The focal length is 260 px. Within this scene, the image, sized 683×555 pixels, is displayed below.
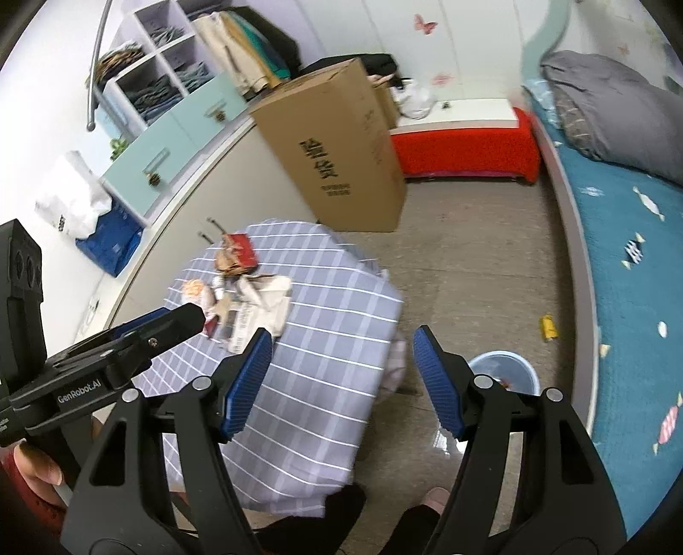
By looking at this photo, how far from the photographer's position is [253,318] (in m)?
0.38

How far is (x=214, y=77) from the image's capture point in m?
0.92

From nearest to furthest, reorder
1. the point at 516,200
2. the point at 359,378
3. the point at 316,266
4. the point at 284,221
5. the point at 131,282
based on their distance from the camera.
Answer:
the point at 359,378, the point at 316,266, the point at 284,221, the point at 131,282, the point at 516,200

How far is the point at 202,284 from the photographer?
0.46 metres

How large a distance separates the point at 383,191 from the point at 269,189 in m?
0.54

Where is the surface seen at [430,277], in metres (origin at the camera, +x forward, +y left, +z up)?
(1.118, -0.382, -0.060)

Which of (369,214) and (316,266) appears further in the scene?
(369,214)

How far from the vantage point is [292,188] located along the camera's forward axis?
1.31 m

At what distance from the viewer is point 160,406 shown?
62 mm

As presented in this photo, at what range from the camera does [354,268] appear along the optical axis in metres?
0.39

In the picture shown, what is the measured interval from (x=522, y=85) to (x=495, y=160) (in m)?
0.53

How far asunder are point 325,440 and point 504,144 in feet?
4.46

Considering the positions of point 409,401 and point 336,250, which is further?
point 409,401

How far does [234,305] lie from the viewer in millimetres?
411

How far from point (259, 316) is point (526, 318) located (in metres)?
0.96

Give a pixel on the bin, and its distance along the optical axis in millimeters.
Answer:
(504, 372), 650 millimeters

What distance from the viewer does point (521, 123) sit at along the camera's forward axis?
951mm

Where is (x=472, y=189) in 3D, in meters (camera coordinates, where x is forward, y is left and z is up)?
(1.300, -0.714, 0.413)
